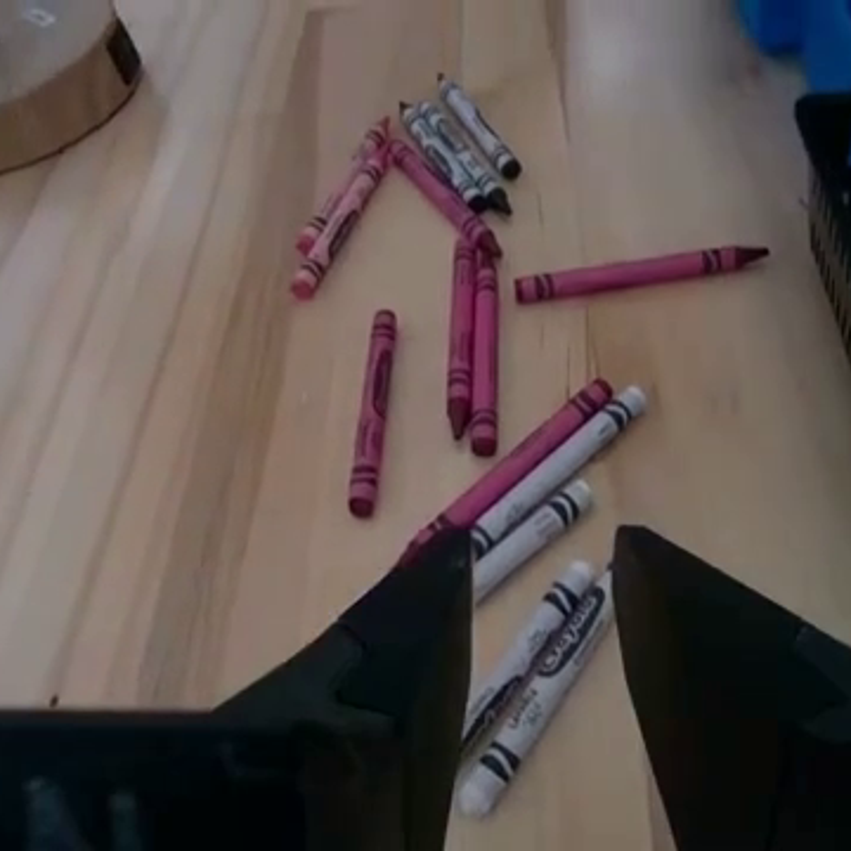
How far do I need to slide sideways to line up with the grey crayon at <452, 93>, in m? left by 0.024 metres
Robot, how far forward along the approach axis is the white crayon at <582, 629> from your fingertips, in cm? about 7.5 centimetres
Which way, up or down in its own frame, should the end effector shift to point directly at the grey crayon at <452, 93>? up
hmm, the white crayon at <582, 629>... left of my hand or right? right
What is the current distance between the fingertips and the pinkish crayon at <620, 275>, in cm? about 18.8 centimetres
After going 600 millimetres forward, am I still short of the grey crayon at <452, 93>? no
